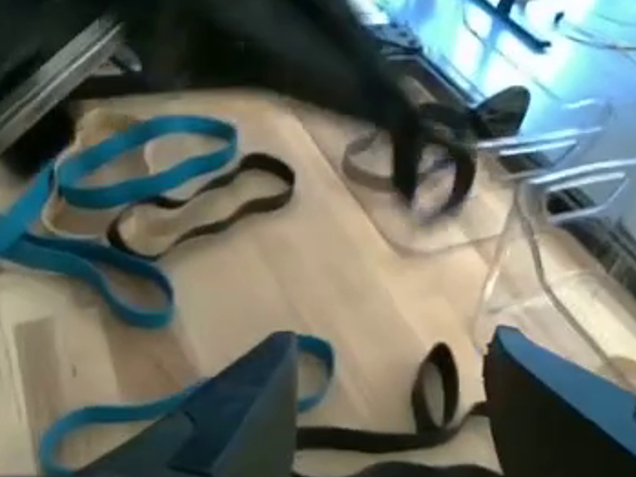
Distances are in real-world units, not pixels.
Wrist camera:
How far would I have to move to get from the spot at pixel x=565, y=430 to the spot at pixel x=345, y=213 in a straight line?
377 millimeters
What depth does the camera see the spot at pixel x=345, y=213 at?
447 millimeters
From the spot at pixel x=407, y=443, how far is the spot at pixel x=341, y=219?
185 millimeters
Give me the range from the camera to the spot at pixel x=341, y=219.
442 millimeters
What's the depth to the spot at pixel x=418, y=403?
328 millimeters
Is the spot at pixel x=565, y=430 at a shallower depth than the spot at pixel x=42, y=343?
yes
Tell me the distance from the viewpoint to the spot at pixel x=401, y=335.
371 millimeters
